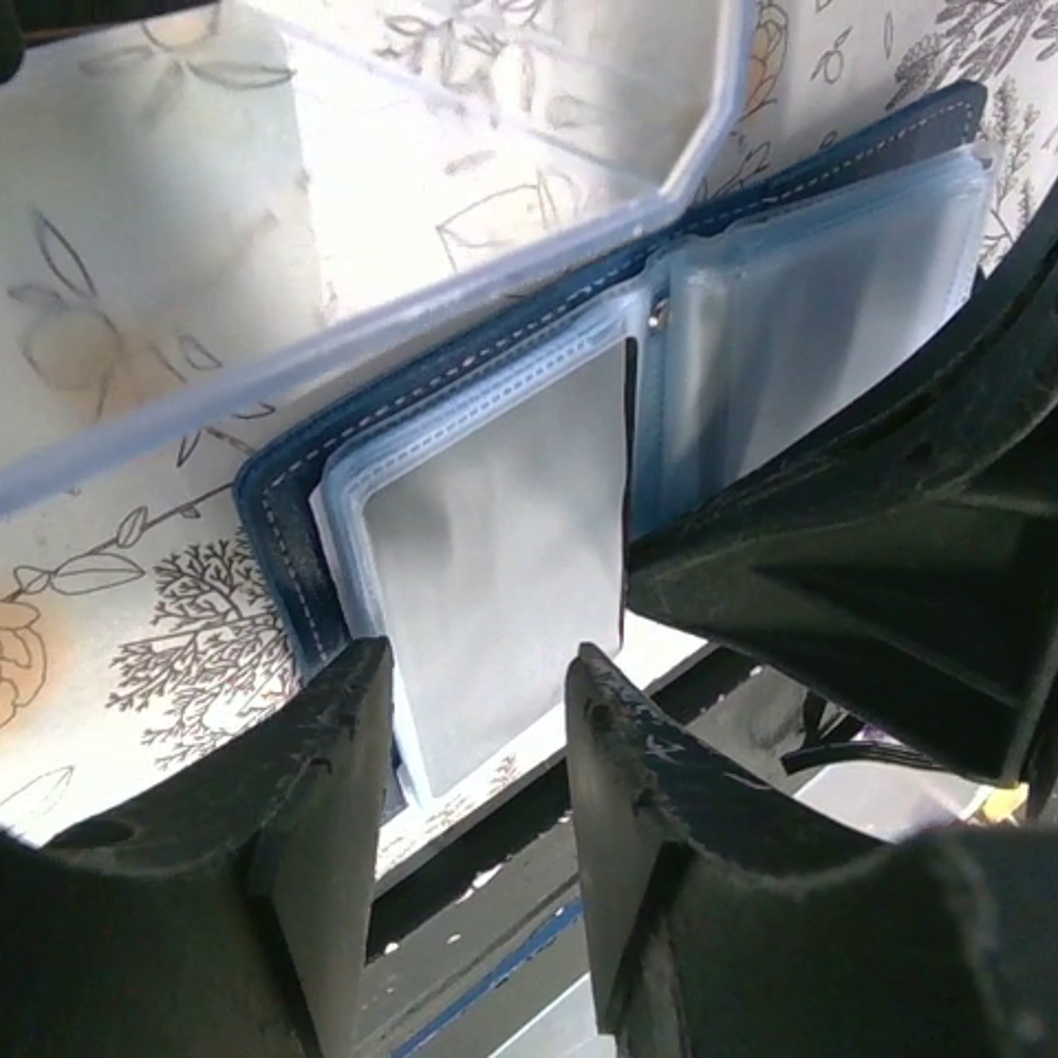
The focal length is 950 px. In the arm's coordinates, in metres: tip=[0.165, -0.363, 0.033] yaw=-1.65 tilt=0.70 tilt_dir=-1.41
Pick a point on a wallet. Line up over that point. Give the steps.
Wallet: at (446, 505)
Going straight down, the gripper lands at: (420, 608)
Gap right in the image ≈ 0.007 m
Gap up in the image ≈ 0.019 m
Image right, in the arm's axes = (cos(yaw), sin(yaw)) = (cos(-1.65), sin(-1.65)) = (-0.079, -0.997)
Image up, in the arm's axes = (-sin(yaw), cos(yaw)) = (0.997, -0.079)
Move = gap right × image right + gap up × image up = 0.007 × (-0.079, -0.997) + 0.019 × (0.997, -0.079) = (0.018, -0.008) m
Target = tip + move = (0.165, -0.363) + (0.018, -0.008) = (0.183, -0.371) m
Length of the move = √(0.018² + (-0.008)²) = 0.01970 m
Lined up to begin with (within 0.02 m)? 0.01970 < 0.02, so yes
